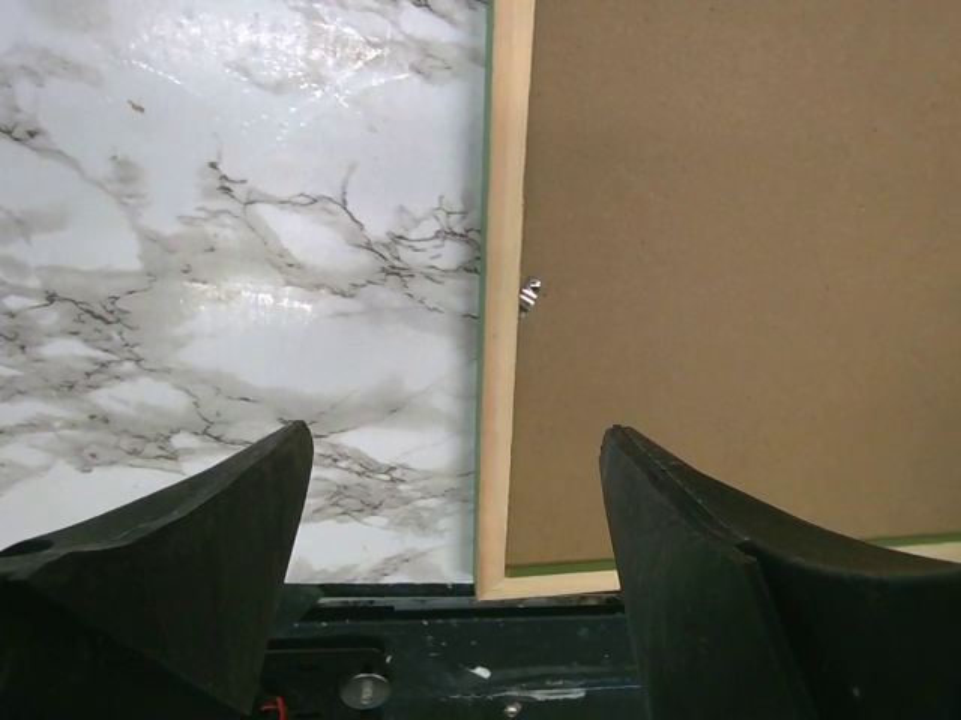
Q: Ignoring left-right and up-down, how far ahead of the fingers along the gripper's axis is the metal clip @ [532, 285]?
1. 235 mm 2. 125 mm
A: 2
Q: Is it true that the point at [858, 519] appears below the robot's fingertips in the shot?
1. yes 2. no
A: 1
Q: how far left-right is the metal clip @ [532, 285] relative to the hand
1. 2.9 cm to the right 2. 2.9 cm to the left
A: 1
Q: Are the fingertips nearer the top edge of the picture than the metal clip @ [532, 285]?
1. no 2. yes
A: 1
